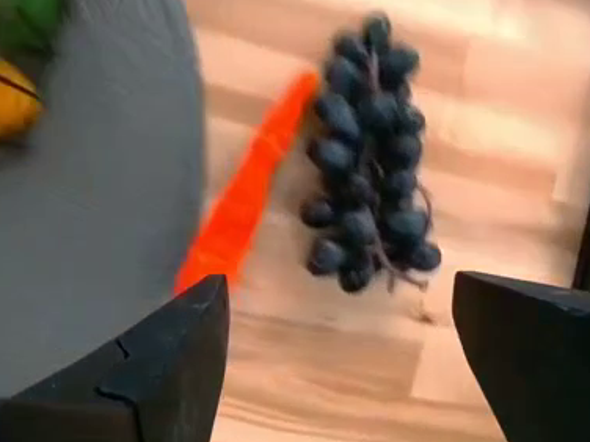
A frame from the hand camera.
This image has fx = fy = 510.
How far is the chili at (248, 198) from me, looking through this camera, in centimeters? -> 26.8
How far is the surface at (267, 176) from me, looking through this camera, in centimeters? -> 27.4
How far is the dark grapes at (369, 159) from me, looking through this camera, in centimeters? -> 26.2
How far is the surface at (523, 311) from me, looking through this camera, in centimeters? -> 8.2
How far is the surface at (532, 215) from me, looking through this camera, in centimeters? -> 31.4
How far is the surface at (203, 88) from me, looking through this camera, in centimeters? -> 28.0
Please estimate how far the dark grapes at (369, 159) lies from the chili at (248, 198). I need it in centimeters. -> 6.6
Camera distance of the surface at (391, 171), in centimeters? -> 26.2
